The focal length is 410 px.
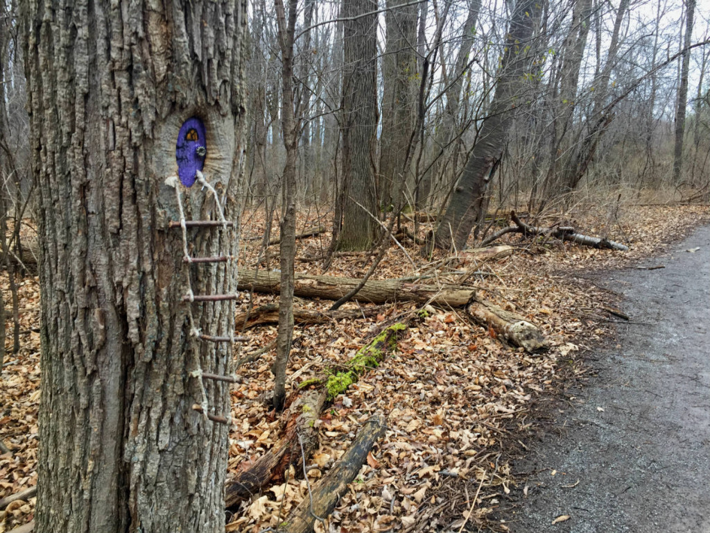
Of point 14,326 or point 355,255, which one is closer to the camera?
point 14,326

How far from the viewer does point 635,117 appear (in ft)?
54.7

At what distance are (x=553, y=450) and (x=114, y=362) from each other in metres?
3.01

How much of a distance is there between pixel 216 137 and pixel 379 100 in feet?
30.9

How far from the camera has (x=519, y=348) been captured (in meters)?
4.46

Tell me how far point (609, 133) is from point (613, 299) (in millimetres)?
12796

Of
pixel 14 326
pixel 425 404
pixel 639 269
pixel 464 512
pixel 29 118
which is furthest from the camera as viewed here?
pixel 639 269

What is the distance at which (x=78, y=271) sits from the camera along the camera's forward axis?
138 centimetres

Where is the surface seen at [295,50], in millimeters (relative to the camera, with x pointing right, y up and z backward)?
(-1104, 4021, -7578)

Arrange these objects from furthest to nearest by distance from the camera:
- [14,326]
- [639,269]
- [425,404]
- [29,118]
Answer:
[639,269], [14,326], [425,404], [29,118]

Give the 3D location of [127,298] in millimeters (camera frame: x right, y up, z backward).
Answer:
(-770, -109, -1380)

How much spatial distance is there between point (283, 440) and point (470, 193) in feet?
20.4

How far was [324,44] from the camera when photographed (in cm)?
775

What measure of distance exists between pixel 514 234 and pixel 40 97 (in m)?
10.3

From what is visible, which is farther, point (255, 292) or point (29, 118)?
point (255, 292)

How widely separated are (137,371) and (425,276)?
4501 millimetres

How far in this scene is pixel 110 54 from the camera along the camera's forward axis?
4.14 feet

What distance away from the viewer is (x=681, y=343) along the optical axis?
15.2 feet

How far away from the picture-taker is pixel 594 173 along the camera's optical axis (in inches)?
618

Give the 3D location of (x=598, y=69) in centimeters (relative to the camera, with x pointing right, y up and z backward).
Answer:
(595, 480, -994)

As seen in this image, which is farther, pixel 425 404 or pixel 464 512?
pixel 425 404

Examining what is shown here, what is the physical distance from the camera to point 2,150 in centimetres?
554

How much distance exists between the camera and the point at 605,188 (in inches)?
440
